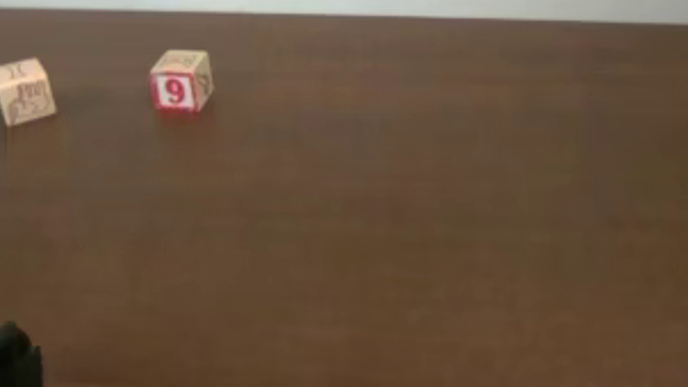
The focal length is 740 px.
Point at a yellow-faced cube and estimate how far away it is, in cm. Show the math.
Position in the image: (21, 78)
Edges: (15, 63), (32, 120)
Span in pixels = √((32 − 15)² + (120 − 63)²) = 59 px
Physical span ≈ 3.8 cm
Depth = focal length × physical span / span in pixels = 740 × 3.8 / 59 = 47.7 cm
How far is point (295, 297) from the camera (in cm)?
34.3
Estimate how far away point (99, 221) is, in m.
0.389
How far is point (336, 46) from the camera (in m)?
0.579
